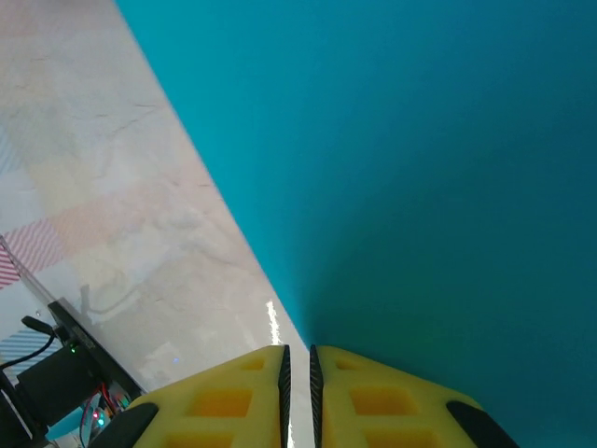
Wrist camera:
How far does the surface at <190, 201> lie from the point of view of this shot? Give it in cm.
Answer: 11.7 centimeters
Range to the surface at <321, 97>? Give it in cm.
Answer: 6.8 centimeters
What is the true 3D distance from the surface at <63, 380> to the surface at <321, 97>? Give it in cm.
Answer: 41.3 centimeters
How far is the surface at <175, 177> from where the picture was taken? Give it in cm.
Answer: 11.7 centimeters
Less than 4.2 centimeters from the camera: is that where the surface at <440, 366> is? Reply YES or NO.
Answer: NO
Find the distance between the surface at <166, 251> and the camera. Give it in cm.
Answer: 14.9 centimeters
